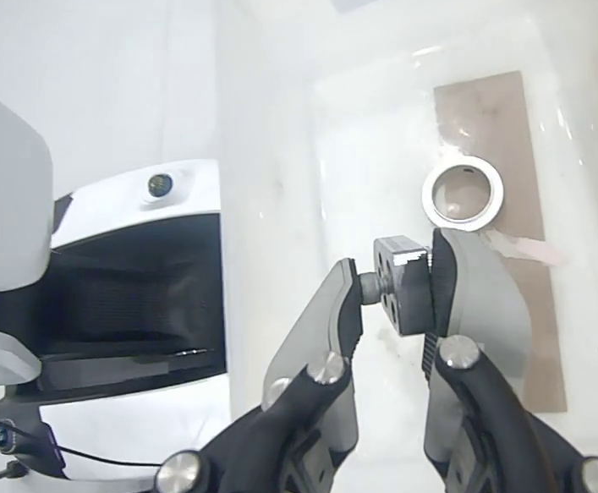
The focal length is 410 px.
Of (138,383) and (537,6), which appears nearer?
(537,6)

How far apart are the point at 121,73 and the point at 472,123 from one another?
1447mm

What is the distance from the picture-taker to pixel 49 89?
155.7 centimetres

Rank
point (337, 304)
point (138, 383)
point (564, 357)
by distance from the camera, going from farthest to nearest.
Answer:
point (138, 383)
point (564, 357)
point (337, 304)

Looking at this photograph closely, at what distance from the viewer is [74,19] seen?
1.60 meters

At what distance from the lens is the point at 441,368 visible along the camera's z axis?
0.08m

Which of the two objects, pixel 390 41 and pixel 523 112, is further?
pixel 390 41

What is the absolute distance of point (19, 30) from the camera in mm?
1723

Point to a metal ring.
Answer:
(464, 194)

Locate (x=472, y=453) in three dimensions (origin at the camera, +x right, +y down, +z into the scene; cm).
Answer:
(3.4, 4.1, 7.3)

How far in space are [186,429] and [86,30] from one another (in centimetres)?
147.4

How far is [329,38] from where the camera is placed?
27.9 cm

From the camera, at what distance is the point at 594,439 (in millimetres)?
186

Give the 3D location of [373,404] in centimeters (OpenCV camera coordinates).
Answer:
(4.8, 9.7, 24.3)

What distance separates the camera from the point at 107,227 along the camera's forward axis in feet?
2.83

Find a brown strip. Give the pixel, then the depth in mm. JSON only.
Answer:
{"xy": [496, 113], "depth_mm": 250}

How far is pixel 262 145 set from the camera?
25.1 cm

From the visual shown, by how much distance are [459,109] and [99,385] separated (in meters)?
0.83

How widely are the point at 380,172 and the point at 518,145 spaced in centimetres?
9.2
